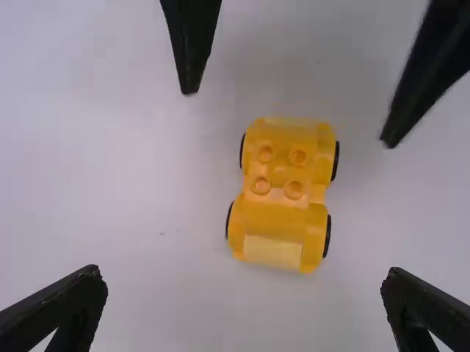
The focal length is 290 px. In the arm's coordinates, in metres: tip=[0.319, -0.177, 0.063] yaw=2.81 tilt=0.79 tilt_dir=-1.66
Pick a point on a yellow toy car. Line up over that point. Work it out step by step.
Yellow toy car: at (275, 227)
Spot straight below the gripper: (277, 276)
Offset right in the image ≈ 0.005 m
Offset up in the image ≈ 0.025 m
Image right, in the arm's axes = (cos(yaw), sin(yaw)) = (cos(2.81), sin(2.81)) = (-0.946, 0.326)
Image up, in the arm's axes = (-sin(yaw), cos(yaw)) = (-0.326, -0.946)
Move = offset right × image right + offset up × image up = 0.005 × (-0.946, 0.326) + 0.025 × (-0.326, -0.946) = (-0.013, -0.022) m
Target = tip + move = (0.319, -0.177) + (-0.013, -0.022) = (0.306, -0.199) m
Distance to move = √((-0.013)² + (-0.022)²) = 0.026 m
Lined up already (within 0.02 m)? 0.026 ≥ 0.02, so no
